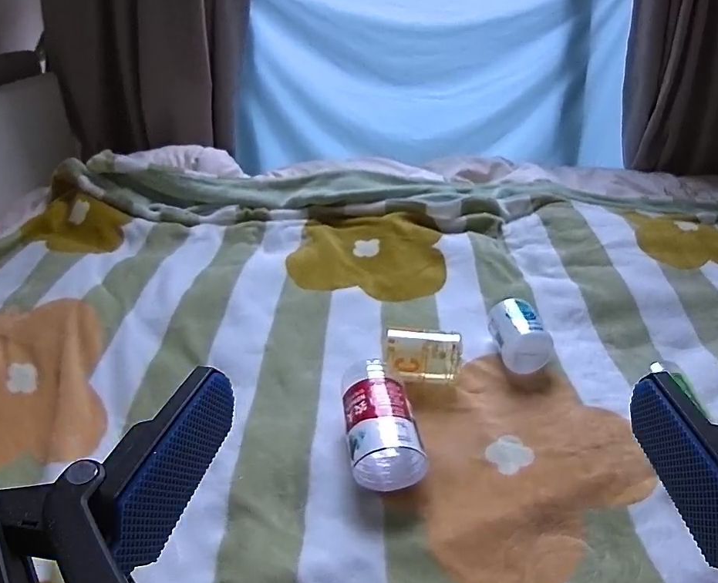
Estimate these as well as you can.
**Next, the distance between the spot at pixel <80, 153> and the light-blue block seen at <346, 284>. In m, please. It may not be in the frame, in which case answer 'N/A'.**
N/A

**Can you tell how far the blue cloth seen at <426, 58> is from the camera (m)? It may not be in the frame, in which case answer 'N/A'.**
1.100

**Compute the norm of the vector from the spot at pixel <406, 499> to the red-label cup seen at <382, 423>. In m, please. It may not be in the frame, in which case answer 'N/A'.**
0.090

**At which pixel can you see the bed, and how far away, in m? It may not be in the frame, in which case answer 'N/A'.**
<203, 304>, 0.668 m

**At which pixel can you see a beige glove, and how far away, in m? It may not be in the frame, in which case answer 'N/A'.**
N/A

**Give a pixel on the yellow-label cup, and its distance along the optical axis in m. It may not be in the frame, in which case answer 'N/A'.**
<423, 354>, 0.525 m

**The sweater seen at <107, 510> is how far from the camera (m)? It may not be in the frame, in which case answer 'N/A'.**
N/A

